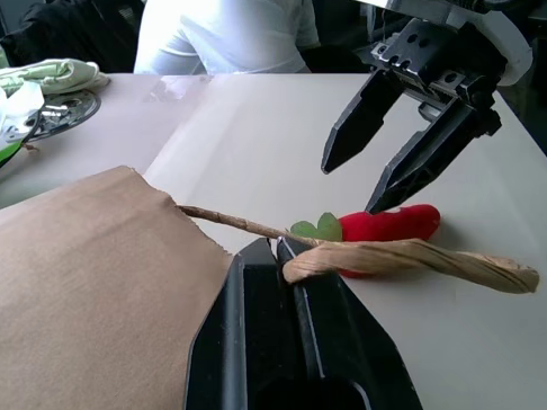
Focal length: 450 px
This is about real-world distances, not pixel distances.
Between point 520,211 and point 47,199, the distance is 344 mm.
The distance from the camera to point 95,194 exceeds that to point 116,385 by 69 mm.
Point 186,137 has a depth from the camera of 515 mm.
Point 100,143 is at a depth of 520 mm.
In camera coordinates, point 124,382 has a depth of 115 mm.
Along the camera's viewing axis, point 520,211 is 364 mm out.
